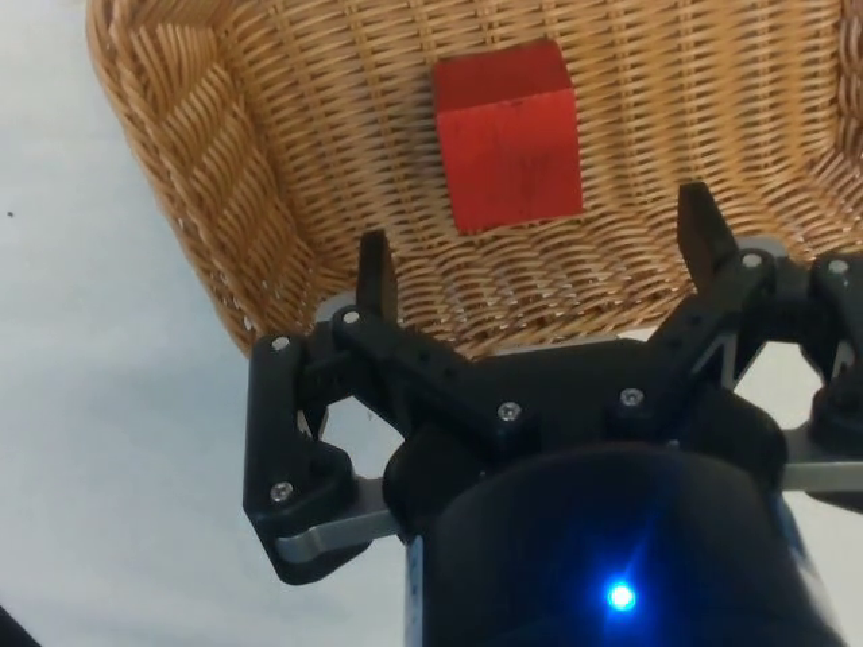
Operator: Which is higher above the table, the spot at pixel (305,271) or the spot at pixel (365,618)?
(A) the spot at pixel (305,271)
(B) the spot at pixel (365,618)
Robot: A
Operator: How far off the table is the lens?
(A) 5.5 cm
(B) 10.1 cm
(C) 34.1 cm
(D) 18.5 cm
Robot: C
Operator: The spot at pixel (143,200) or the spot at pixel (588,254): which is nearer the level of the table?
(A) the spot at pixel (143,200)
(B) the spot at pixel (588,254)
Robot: A
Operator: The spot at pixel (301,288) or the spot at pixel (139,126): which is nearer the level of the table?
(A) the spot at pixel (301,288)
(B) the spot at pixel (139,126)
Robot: A
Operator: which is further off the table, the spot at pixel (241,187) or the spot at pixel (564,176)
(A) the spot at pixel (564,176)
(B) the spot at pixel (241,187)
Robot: A
